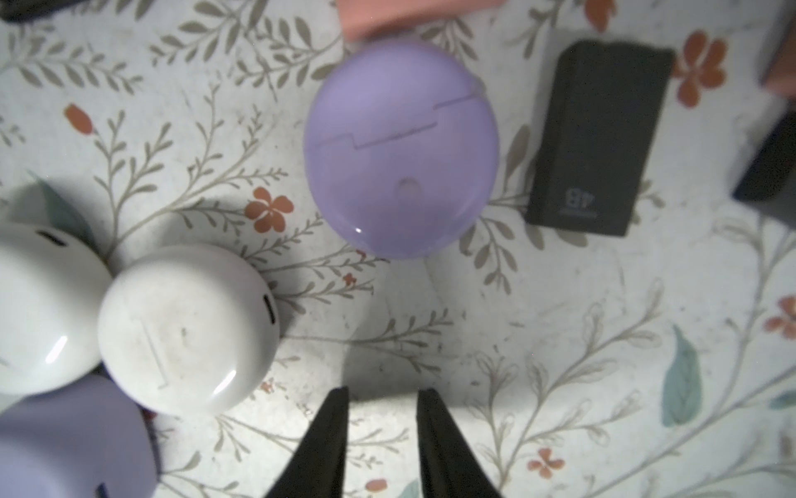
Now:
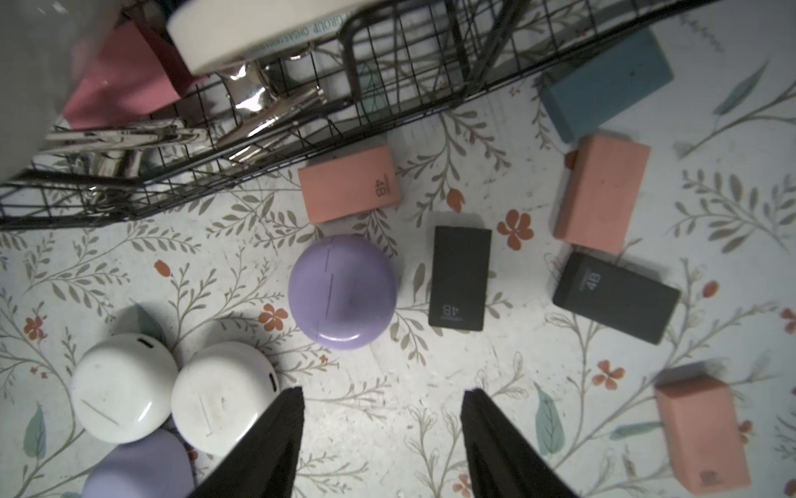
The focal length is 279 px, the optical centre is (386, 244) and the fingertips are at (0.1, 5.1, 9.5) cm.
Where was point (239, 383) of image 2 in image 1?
[210, 306]
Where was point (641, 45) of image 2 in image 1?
out of view
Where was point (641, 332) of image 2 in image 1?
out of view
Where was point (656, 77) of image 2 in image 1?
out of view
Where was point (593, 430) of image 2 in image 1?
[747, 395]
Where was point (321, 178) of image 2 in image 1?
out of view
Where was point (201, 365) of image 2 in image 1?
[145, 274]
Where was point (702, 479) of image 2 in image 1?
out of view
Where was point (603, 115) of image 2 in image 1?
out of view
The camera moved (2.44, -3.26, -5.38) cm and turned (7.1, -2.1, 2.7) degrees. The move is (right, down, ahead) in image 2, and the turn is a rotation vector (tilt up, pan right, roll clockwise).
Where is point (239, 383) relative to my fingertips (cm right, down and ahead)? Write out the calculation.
Match in image 1: (210, 306)
Lens distortion: small, but non-square pixels can throw off triangulation
Depth by eye ≈ 12.7 cm
Right of the camera ≈ -6.7 cm
Down from the camera ≈ 5.9 cm
From the fingertips = (right, down, depth) - fingertips = (-6.7, 5.9, 12.7) - (0.1, 5.1, 9.5) = (-6.8, 0.8, 3.2) cm
If I closed now, would that point be between the fingertips? no
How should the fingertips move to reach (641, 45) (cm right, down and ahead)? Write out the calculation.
Match in image 1: out of view, so can't triangulate
Depth by eye ≈ 11.2 cm
Right of the camera ≈ 10.3 cm
Down from the camera ≈ -7.4 cm
From the fingertips = (right, down, depth) - fingertips = (10.3, -7.4, 11.2) - (0.1, 5.1, 9.5) = (10.2, -12.5, 1.7) cm
If I closed now, would that point be between the fingertips? no
